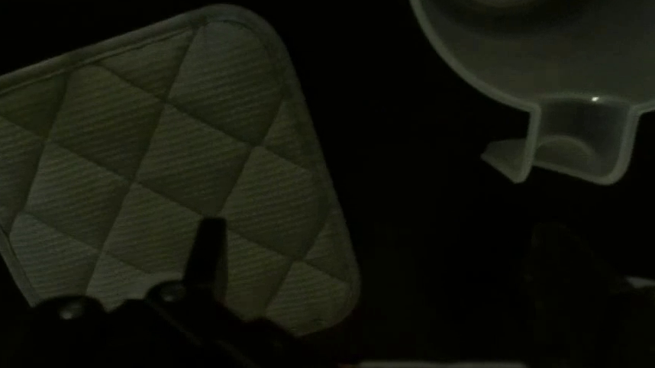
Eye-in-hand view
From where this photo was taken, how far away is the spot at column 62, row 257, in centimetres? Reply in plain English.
Seen from the camera, the spot at column 62, row 257 lies at a depth of 33.4cm.

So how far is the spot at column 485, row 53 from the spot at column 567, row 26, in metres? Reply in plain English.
The actual distance between the spot at column 485, row 53 and the spot at column 567, row 26 is close to 0.055m.

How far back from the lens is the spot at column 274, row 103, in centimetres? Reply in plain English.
The spot at column 274, row 103 lies at roughly 30.1cm from the camera.

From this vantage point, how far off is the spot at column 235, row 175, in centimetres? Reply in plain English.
The camera is separated from the spot at column 235, row 175 by 31.5cm.

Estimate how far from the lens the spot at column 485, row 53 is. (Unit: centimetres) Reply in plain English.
Seen from the camera, the spot at column 485, row 53 lies at a depth of 24.0cm.

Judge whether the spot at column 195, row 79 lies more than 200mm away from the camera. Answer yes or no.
Yes

